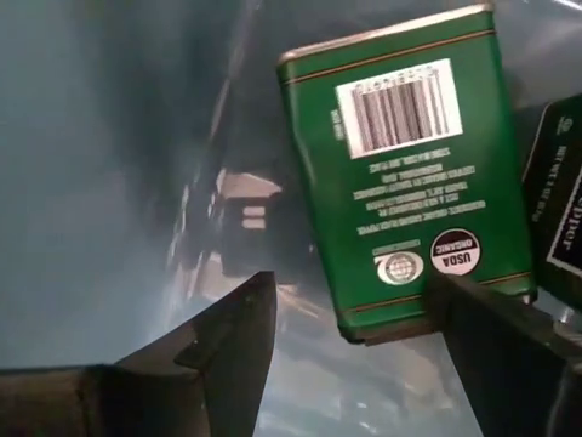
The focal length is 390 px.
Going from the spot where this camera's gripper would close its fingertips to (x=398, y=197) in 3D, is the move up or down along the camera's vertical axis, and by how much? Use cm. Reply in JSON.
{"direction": "up", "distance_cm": 2.5}

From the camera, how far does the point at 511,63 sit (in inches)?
4.64

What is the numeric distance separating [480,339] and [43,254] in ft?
0.507

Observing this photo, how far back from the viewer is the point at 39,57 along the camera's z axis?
0.145 metres

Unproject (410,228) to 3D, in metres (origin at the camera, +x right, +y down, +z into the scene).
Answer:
(0.031, 0.003, 0.100)

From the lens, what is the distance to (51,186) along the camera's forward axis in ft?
0.499

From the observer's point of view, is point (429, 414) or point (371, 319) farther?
point (429, 414)

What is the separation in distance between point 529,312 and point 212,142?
105 mm

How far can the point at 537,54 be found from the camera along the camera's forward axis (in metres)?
0.116

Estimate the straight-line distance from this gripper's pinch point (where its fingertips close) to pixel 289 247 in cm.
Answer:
3.9

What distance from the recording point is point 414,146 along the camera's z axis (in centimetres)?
9.7

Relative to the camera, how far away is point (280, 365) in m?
0.147

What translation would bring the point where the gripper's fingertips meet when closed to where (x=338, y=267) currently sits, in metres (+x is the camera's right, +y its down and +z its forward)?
(-0.007, -0.006, -0.004)

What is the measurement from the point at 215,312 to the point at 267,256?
61 millimetres

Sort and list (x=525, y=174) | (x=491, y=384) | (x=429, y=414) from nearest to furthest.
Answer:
1. (x=491, y=384)
2. (x=525, y=174)
3. (x=429, y=414)

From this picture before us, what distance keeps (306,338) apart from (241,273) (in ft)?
0.109

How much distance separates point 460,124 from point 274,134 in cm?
6.1

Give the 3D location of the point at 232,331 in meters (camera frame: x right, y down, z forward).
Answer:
(-0.010, 0.020, 0.071)

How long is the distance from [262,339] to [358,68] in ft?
0.226

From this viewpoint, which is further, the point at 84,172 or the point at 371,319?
the point at 84,172

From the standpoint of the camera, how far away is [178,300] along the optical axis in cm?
14.8

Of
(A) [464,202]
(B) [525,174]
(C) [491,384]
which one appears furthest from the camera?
(B) [525,174]

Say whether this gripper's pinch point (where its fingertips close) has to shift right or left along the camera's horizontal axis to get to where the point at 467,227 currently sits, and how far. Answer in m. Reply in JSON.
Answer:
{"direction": "right", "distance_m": 0.025}

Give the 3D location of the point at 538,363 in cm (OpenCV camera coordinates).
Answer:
(4.1, 2.4, 6.1)

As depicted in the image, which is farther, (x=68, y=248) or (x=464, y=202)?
(x=68, y=248)

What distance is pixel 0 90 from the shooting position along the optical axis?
0.487 ft

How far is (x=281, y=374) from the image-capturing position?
5.81 inches
